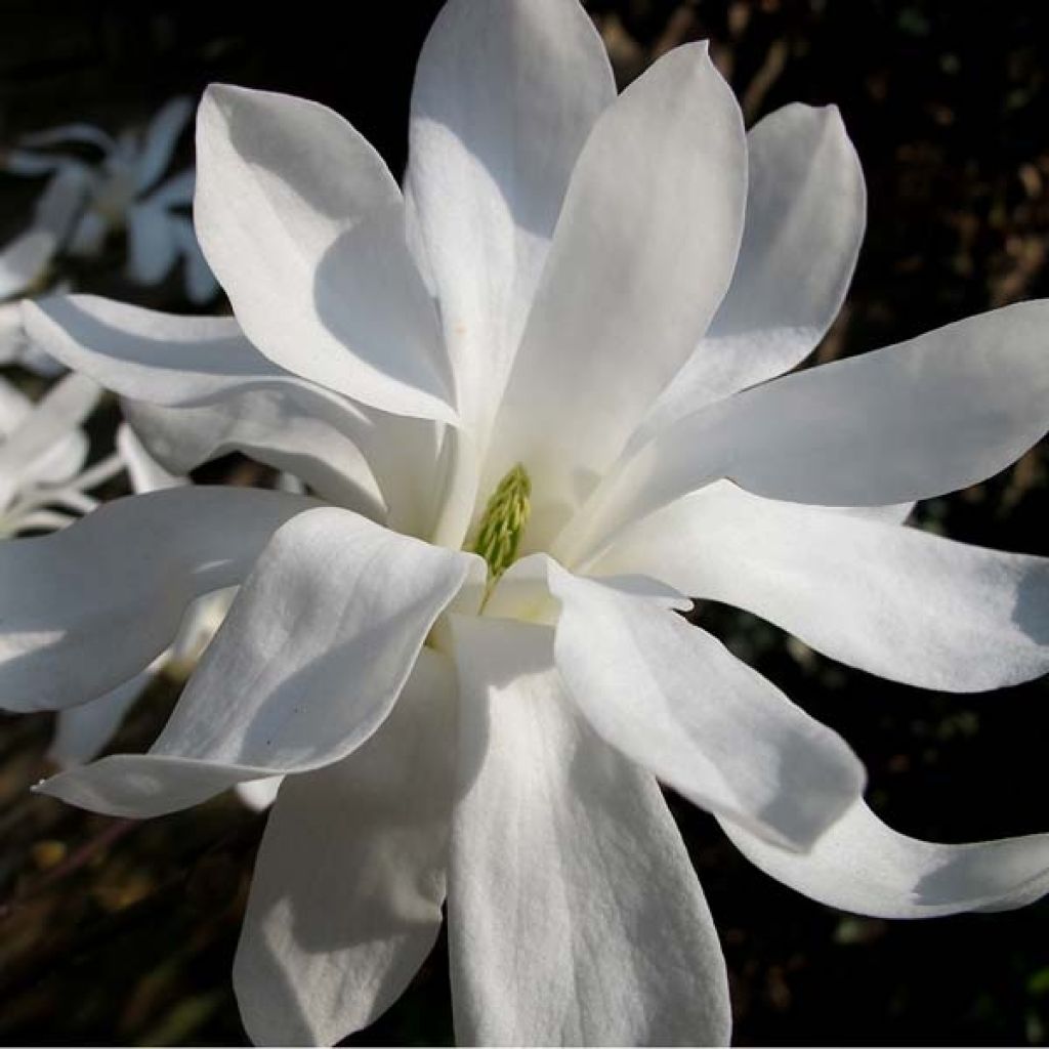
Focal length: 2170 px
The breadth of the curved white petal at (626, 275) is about 0.6in.
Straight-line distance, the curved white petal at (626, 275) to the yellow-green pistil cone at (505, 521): 1.0in.
